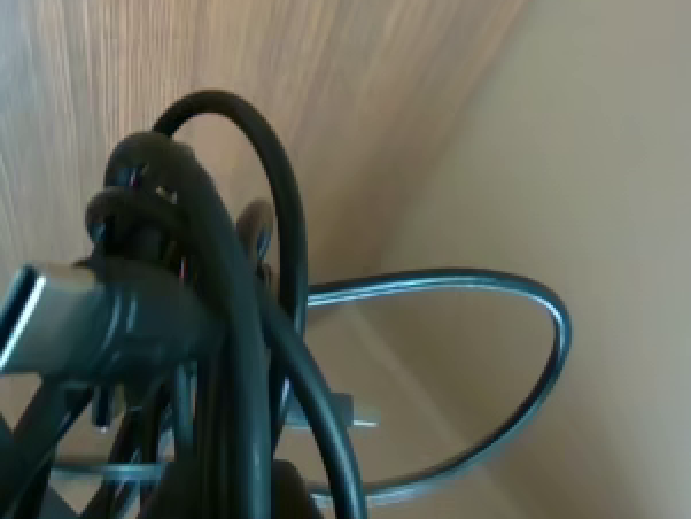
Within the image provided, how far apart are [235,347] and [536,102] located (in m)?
0.638

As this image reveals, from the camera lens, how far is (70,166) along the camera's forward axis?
373mm

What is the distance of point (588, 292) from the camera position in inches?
29.86

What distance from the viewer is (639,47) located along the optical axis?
58.4 centimetres

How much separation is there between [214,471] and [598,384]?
0.788 m

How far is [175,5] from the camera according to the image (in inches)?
13.03

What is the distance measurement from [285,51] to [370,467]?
0.743 meters

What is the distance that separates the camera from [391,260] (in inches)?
38.82

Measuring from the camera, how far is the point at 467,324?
950mm

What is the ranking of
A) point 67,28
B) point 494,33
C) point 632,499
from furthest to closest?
point 632,499
point 494,33
point 67,28

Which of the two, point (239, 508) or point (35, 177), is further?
point (35, 177)

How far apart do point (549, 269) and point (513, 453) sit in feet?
1.082

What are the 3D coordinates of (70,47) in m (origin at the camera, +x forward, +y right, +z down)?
(0.304, -0.118, -0.091)

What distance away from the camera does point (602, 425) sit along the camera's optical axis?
2.778ft

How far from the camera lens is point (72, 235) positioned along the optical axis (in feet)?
1.415

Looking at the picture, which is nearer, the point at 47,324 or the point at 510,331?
the point at 47,324

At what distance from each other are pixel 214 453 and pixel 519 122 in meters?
0.665

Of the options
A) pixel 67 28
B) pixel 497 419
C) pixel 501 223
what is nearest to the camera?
pixel 67 28

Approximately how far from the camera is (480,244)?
84.0 centimetres

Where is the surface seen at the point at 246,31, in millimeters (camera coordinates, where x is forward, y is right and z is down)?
(386, -52, -120)

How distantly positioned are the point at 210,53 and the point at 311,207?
307 mm

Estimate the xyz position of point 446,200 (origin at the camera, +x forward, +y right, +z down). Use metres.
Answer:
(0.843, 0.107, -0.065)

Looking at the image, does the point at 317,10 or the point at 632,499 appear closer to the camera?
the point at 317,10
